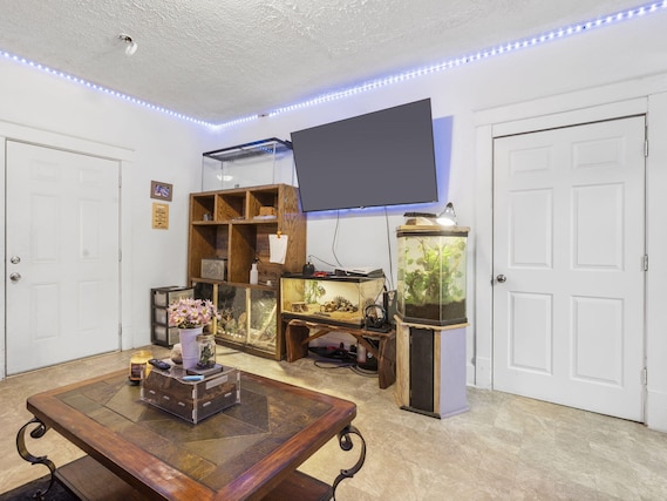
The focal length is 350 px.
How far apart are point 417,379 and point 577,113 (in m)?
2.30

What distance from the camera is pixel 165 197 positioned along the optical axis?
4.22 m

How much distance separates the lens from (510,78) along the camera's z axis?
113 inches

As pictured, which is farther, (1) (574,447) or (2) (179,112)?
(2) (179,112)

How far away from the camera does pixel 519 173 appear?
2.85 metres

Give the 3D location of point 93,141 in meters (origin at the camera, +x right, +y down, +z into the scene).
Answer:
(-2.50, -1.13, 3.55)

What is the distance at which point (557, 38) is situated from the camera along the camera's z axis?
2.68m

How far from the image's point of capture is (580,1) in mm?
2331

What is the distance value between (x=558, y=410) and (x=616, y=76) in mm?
2442

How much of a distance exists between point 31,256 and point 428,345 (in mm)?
3593

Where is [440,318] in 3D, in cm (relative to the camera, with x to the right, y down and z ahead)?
(76, 48, 247)

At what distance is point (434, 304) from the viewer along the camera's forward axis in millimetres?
2504

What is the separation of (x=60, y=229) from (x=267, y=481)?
11.5 feet

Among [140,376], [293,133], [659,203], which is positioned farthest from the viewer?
[293,133]

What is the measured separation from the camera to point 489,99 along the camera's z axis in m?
2.96

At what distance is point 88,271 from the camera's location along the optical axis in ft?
11.7

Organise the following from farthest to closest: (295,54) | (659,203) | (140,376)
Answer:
1. (295,54)
2. (659,203)
3. (140,376)

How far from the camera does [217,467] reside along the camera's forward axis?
1118mm

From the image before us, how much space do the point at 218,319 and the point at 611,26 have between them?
178 inches

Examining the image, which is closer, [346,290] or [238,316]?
[346,290]

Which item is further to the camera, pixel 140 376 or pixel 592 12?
pixel 592 12

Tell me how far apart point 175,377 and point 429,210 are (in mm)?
2518

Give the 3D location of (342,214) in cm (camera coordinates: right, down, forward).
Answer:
(10, -39, 371)
